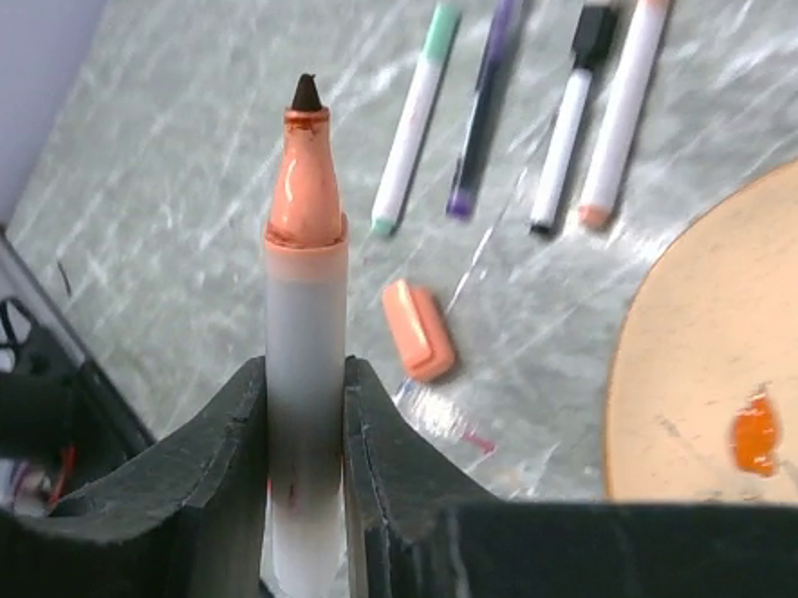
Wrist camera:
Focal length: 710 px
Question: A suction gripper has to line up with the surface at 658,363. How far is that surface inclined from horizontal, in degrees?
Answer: 31 degrees

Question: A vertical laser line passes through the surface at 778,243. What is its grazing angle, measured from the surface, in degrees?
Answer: 63 degrees

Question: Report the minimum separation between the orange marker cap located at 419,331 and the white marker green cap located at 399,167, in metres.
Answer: 0.038 m

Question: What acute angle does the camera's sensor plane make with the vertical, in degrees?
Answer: 51 degrees

